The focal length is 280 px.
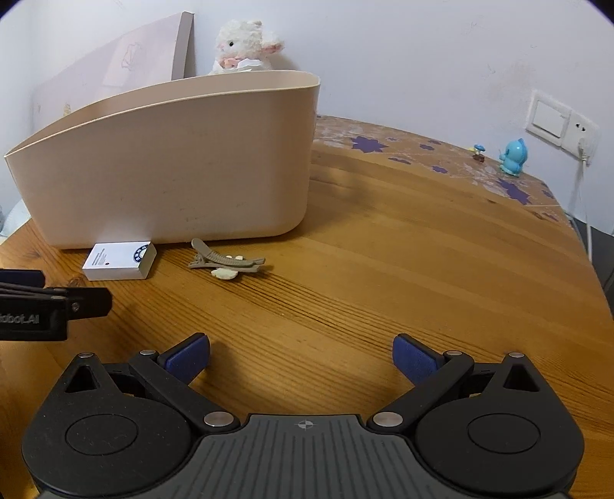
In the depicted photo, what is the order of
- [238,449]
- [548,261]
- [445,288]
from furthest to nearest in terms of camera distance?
[548,261] > [445,288] > [238,449]

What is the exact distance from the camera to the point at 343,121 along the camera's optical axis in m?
0.531

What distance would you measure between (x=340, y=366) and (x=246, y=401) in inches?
2.16

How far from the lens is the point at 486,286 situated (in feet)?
0.663

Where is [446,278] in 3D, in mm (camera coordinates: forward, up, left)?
(208, -7, -112)

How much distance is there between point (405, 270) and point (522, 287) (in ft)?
0.385

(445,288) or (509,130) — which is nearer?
(445,288)

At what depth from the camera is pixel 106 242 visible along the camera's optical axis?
0.203 meters

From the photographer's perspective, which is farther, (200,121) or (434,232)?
(434,232)

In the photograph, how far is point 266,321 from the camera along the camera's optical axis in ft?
0.575

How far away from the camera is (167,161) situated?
6.32 inches

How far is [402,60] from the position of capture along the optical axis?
419 millimetres

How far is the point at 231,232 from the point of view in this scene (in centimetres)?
21.3

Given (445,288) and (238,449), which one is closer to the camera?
(238,449)

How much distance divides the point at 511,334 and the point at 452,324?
5.3 centimetres

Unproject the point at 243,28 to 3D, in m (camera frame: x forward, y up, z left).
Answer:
(0.404, 0.472, 0.119)

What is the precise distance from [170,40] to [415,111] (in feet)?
2.038

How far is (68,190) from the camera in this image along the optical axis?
0.524ft

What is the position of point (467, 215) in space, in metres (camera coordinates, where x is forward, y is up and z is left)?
(0.282, 0.062, -0.184)

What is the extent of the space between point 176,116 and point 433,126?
1.690 ft

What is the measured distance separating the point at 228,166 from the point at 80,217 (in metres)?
0.139

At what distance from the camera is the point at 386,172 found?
345 mm

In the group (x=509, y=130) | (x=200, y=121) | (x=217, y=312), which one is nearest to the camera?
(x=200, y=121)
